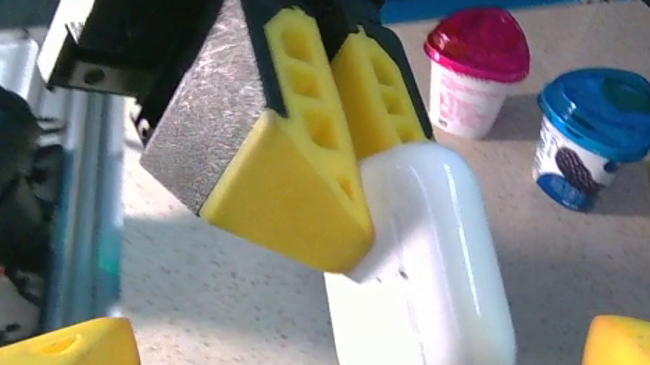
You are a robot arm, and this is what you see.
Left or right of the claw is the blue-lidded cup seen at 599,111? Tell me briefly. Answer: From what I can see, right.
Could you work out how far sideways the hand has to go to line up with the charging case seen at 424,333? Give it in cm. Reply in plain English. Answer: 1.3 centimeters right to line up with the charging case seen at 424,333.
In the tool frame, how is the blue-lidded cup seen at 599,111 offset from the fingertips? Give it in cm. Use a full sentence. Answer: The gripper should go 19.9 centimeters right, 10.0 centimeters down and 34.3 centimeters forward.
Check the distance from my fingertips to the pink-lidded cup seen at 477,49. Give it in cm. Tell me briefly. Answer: It's 43.8 centimeters.
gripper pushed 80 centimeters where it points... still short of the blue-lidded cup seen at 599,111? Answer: No
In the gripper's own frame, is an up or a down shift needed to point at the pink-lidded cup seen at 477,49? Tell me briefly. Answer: You'd move down.
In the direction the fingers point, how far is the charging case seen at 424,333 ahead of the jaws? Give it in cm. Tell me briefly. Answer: Approximately 1.6 centimeters.
